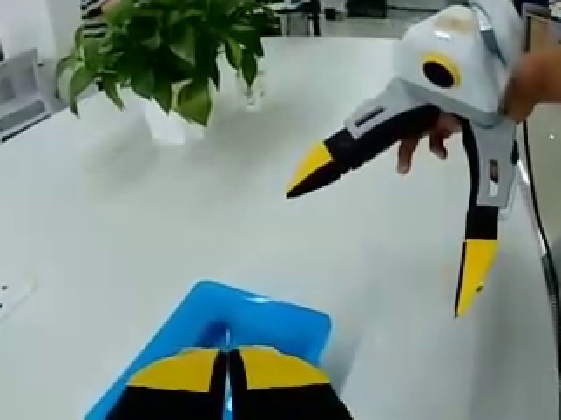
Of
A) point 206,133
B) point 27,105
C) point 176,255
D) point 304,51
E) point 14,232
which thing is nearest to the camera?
point 176,255

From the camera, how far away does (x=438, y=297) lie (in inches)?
13.78

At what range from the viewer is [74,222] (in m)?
0.484

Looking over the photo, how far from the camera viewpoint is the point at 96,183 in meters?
0.575

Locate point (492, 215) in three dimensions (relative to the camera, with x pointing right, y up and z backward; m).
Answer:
(0.140, -0.006, -0.214)

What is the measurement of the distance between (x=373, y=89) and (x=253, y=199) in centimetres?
55.5

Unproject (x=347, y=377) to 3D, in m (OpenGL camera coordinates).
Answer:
(0.060, -0.141, -0.287)

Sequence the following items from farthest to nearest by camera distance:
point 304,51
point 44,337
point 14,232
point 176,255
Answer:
point 304,51, point 14,232, point 176,255, point 44,337

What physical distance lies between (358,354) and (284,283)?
11.3 centimetres

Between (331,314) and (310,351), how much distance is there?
8.1 cm

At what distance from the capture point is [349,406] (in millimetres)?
264

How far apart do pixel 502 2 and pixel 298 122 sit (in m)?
0.576

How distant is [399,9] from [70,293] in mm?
6452

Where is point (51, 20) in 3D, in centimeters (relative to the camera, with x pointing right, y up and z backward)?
(-184.0, 155.7, -229.4)

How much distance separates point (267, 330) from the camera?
0.311m

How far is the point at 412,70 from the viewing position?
0.224m

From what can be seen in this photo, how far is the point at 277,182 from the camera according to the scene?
548mm

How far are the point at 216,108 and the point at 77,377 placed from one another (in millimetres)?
682

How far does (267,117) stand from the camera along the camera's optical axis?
769 mm

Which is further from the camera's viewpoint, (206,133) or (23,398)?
(206,133)

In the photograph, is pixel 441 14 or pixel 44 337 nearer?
pixel 441 14

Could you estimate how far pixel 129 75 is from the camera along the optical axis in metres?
0.516

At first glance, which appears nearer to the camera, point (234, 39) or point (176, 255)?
point (176, 255)
